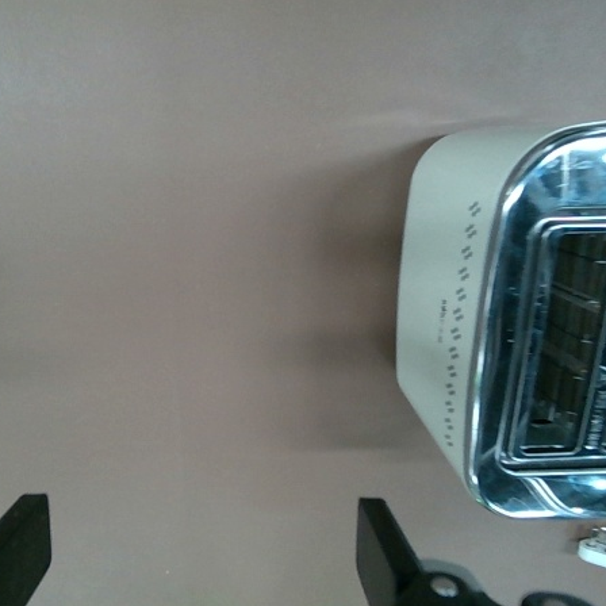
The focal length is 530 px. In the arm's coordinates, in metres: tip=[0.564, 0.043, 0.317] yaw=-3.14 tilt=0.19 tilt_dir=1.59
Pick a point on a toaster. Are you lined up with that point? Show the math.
Toaster: at (534, 326)
Where the gripper would land: (225, 279)
Error right in the image ≈ 0.181 m
Error up in the image ≈ 0.011 m (measured parallel to the ground, though from here the point appears below the landing spot)
Image right, in the arm's axes = (cos(yaw), sin(yaw)) = (cos(-3.14), sin(-3.14)) = (-1.000, -0.002)
Image up, in the arm's axes = (-sin(yaw), cos(yaw)) = (0.002, -1.000)
Move = error right · image right + error up · image up = 0.181 · (-1.000, -0.002) + 0.011 · (0.002, -1.000) = (-0.181, -0.011) m
Goal = tip + move = (0.564, 0.043) + (-0.181, -0.011) = (0.383, 0.032) m
Length of the move = √((-0.181)² + (-0.011)²) = 0.181 m
Lined up (within 0.02 m)? 0.181 ≥ 0.02, so no
